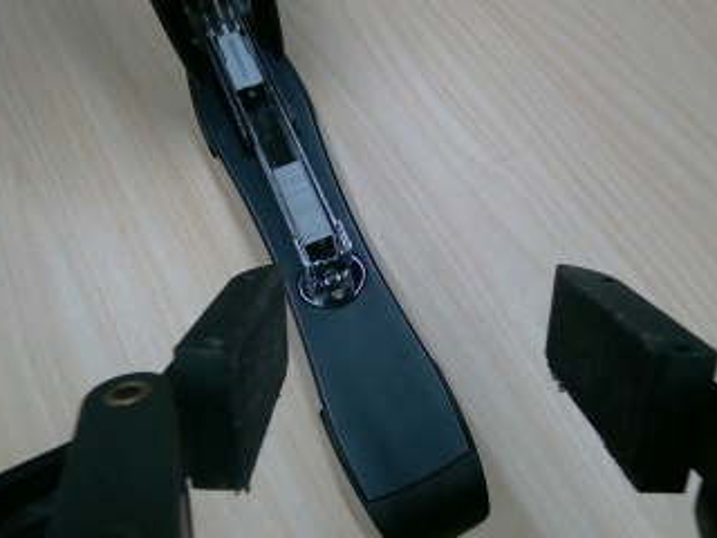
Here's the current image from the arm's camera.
[request] I want to know how far pixel <630, 460> is from the camera. In cm, please. Leave out the unit.
[reply] 7.3
[request] What's the range from the camera to pixel <272, 207> (cm)? Leave out the unit.
[reply] 21.1
[request] In this picture, how far from the camera is pixel <644, 79> (cm)? Leave out the unit.
[reply] 25.0
[request] Which lies at a shorter distance from the camera: pixel <644, 301> or pixel <476, 90>?
[reply] pixel <644, 301>
[request] How much distance separates the camera from pixel <312, 131> (cm)? Leave out the unit.
[reply] 22.6
[request] Could you estimate how far pixel <115, 236> is from the camera (cm)? Leave out the unit.
[reply] 22.4
